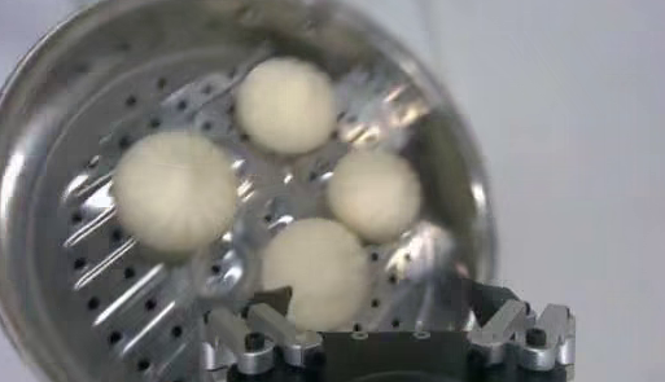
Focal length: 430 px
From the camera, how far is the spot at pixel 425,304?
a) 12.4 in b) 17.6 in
a) 12.4 in
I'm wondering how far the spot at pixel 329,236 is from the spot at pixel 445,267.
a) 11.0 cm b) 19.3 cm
a) 11.0 cm
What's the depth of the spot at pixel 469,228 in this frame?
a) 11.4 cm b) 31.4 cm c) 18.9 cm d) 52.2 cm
b) 31.4 cm
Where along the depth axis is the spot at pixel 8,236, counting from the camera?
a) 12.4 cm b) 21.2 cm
b) 21.2 cm
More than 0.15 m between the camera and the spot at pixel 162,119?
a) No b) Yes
b) Yes
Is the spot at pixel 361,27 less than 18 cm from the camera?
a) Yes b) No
b) No
